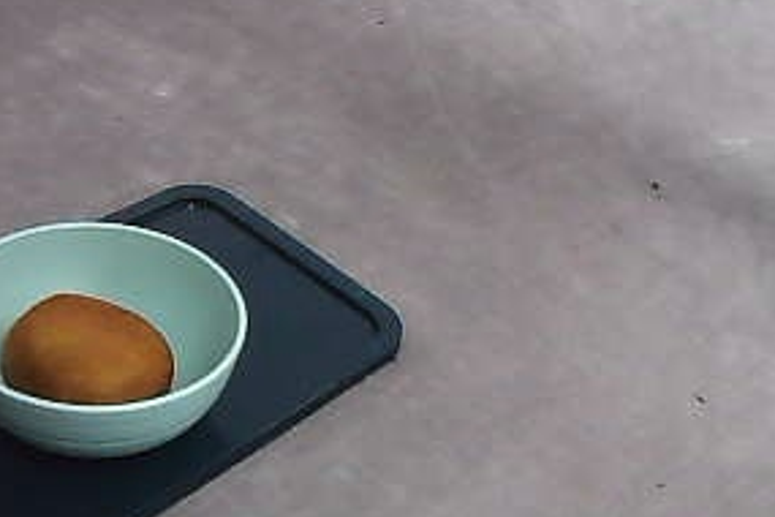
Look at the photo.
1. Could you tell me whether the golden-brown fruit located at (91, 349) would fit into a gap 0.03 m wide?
no
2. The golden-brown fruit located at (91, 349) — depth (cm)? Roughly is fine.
around 52 cm
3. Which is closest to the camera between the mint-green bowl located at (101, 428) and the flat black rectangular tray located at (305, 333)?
the mint-green bowl
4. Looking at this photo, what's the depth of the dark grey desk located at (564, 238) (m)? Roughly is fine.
around 0.74 m
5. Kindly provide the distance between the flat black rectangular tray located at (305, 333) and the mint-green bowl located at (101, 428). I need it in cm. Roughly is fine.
around 15 cm
